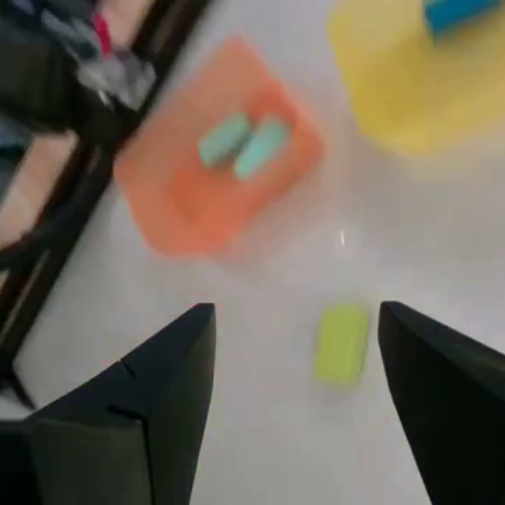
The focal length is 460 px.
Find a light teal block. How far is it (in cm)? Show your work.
Pixel: (265, 145)
Edge pixels: (235, 172), (283, 124)
Size in the image = √((283 − 235)² + (172 − 124)²) = 68 px
True size ≈ 6.2 cm
Depth = focal length × true size / size in the image = 460 × 6.2 / 68 = 41.9 cm
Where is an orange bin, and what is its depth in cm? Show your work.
Pixel: (194, 204)
Edge pixels: (162, 105), (258, 211)
Size in the image = √((258 − 162)² + (211 − 105)²) = 143 px
True size ≈ 14.1 cm
Depth = focal length × true size / size in the image = 460 × 14.1 / 143 = 45.4 cm
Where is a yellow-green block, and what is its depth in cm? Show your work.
Pixel: (344, 323)
Edge pixels: (334, 383), (348, 303)
Size in the image = √((348 − 334)² + (383 − 303)²) = 81 px
True size ≈ 6.4 cm
Depth = focal length × true size / size in the image = 460 × 6.4 / 81 = 36.3 cm
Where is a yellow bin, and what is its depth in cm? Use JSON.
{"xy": [434, 86], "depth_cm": 37.6}
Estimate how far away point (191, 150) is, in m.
0.491
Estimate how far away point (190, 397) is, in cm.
7.7
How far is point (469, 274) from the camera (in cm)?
34.7
